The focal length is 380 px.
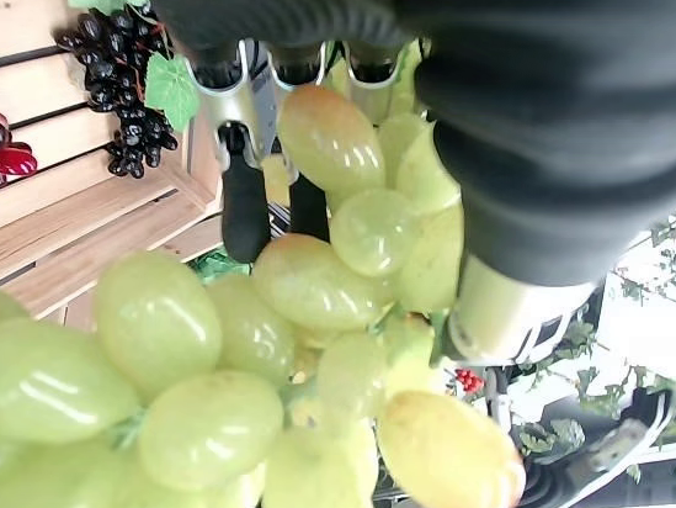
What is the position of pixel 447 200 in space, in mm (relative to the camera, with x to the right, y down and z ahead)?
(29, -14, 102)

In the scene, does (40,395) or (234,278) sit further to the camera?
(234,278)

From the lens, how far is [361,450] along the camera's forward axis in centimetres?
9.6

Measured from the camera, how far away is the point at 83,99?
0.392m

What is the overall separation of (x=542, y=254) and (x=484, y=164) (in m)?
0.019

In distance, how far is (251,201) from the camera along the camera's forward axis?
12.8cm

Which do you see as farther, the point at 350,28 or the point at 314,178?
the point at 314,178

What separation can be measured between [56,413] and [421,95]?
87mm

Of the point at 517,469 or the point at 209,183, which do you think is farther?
the point at 209,183

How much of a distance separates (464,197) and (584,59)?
2.7 centimetres

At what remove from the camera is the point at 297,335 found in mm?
99

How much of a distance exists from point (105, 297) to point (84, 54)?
1.191 feet

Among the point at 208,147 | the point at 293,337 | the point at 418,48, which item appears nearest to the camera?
the point at 293,337

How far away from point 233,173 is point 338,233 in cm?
5.5

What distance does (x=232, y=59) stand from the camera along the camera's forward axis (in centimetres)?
11.1

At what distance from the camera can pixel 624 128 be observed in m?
0.049

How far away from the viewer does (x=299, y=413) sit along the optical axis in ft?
0.309

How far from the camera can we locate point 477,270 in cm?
7.7

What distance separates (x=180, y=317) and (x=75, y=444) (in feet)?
0.109

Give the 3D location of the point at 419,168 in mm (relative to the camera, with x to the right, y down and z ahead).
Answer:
(22, -23, 105)

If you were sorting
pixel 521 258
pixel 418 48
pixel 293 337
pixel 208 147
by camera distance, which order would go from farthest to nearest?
1. pixel 208 147
2. pixel 418 48
3. pixel 293 337
4. pixel 521 258

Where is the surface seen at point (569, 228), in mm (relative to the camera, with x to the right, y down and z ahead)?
(36, -4, 60)

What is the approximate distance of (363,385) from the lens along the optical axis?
94mm
